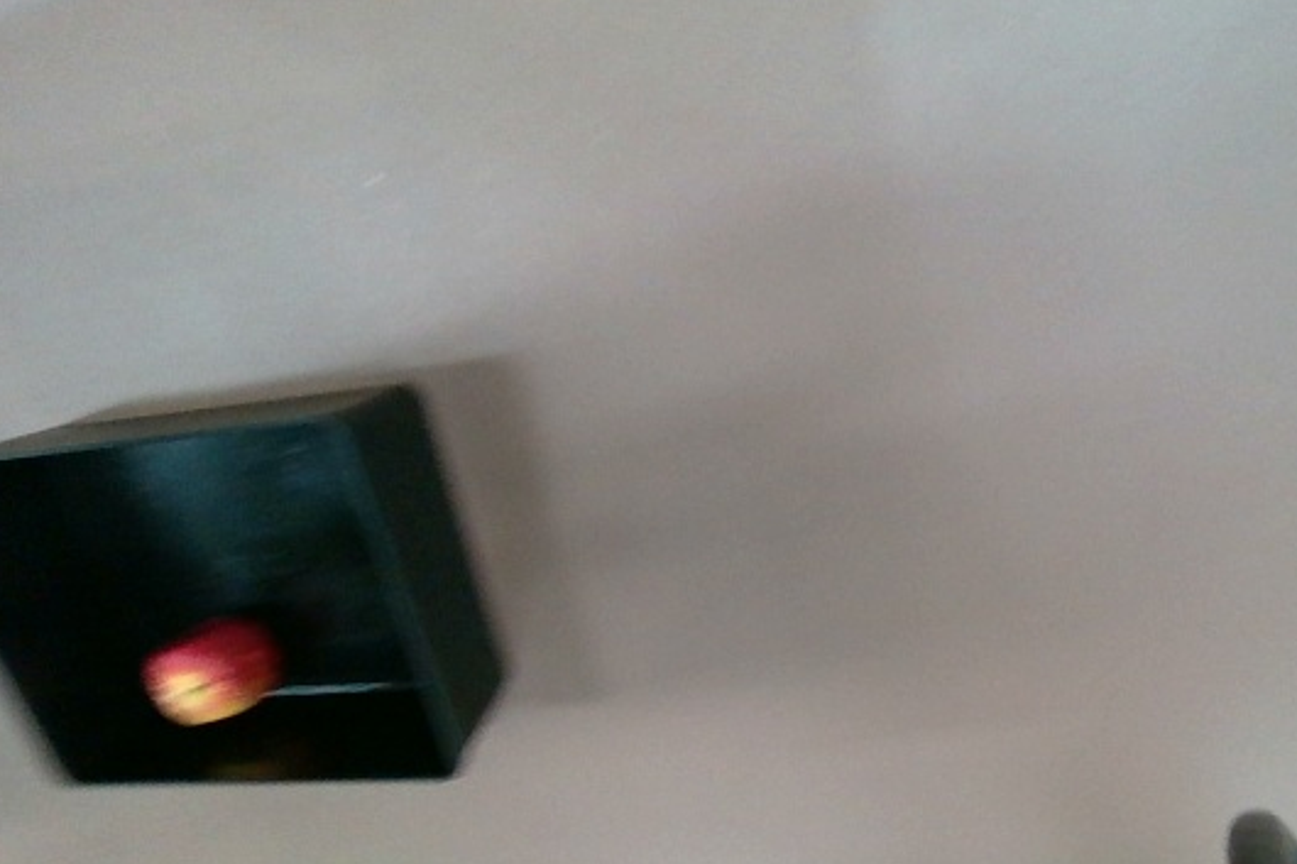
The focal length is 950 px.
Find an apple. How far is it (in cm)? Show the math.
Location: (211, 671)
Opposite edges: (191, 634), (236, 712)
Span in pixels = sqrt((236 - 191)^2 + (712 - 634)^2) = 90 px
Real span ≈ 6.3 cm
Depth = focal length * real span / span in pixels = 950 * 6.3 / 90 = 66.5 cm
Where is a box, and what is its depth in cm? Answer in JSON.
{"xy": [436, 588], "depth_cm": 58.1}
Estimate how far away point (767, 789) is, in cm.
68.2
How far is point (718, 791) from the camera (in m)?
0.691
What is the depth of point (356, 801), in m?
0.759
